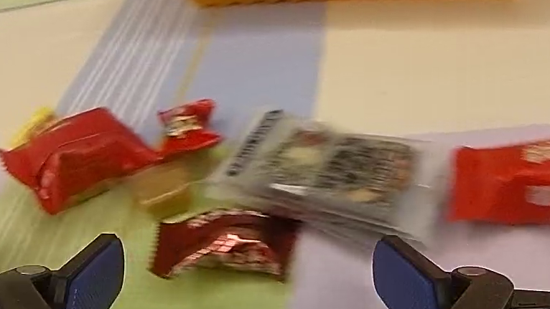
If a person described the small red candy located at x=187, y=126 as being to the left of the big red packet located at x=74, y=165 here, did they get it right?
No
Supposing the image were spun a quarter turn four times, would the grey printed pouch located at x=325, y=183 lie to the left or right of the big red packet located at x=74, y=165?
Right
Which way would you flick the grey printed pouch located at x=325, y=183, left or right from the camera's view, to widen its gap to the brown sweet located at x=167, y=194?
Right
